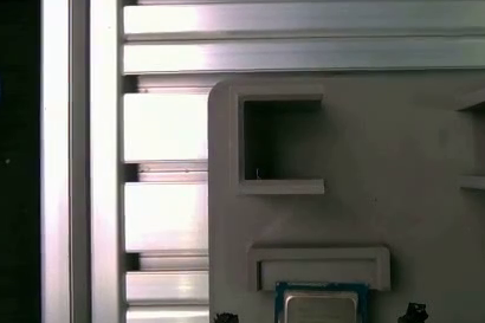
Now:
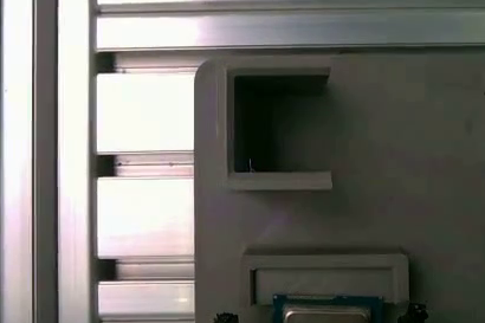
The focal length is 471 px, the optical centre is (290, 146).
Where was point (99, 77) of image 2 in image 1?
[126, 97]
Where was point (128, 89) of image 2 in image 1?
[151, 107]
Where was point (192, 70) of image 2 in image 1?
[205, 90]
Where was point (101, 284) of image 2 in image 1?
[128, 274]
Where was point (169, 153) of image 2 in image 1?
[186, 161]
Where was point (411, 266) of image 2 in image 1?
[392, 258]
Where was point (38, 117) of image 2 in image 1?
[73, 131]
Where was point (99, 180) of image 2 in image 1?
[126, 185]
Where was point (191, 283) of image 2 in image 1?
[206, 273]
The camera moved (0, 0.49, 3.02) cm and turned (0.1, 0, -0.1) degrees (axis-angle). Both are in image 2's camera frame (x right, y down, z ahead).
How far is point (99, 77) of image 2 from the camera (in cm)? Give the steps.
Same point in image 1: (126, 97)
Lens distortion: small
Corrected for the turn = (126, 97) rotated by (-0.1, 0, 0.1) degrees = (126, 98)
Disparity in x = 126 - 99 = 27 px
Pixels from centre = 126 - 290 = -164 px
Depth = (focal length * move right - pixels from centre * move ahead) / disparity = (471 * 0 - (-164) * 3.02) / 27 = (0 - (-495.28)) / 27 = 495.28 / 27 = 18.3 cm
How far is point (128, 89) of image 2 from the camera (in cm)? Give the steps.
Same point in image 1: (151, 107)
Lens distortion: small
Corrected for the turn = (151, 107) rotated by (-0.1, 0, 0.1) degrees = (151, 108)
Disparity in x = 151 - 128 = 23 px
Pixels from centre = 151 - 290 = -139 px
Depth = (focal length * move right - pixels from centre * move ahead) / disparity = (471 * 0 - (-139) * 3.02) / 23 = (0 - (-419.78)) / 23 = 419.78 / 23 = 18.3 cm
